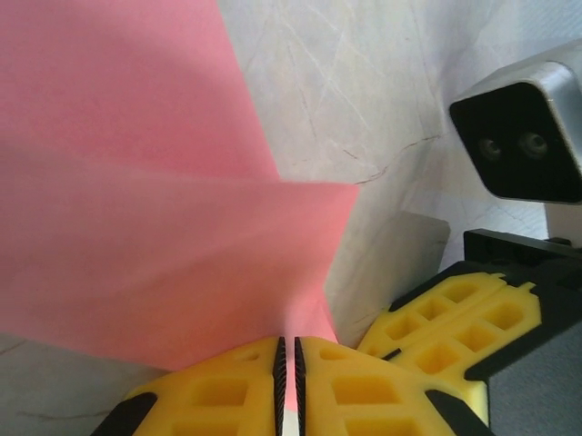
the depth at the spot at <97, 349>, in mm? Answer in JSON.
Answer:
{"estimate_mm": 64}
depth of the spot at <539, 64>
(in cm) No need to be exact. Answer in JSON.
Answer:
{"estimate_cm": 10}
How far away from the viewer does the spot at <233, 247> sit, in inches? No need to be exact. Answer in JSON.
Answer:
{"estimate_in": 3}
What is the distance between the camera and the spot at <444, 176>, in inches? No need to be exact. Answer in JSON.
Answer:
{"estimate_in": 6}
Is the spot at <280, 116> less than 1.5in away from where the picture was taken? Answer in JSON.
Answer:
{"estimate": false}
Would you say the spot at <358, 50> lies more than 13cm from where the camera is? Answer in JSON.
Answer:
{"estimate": false}
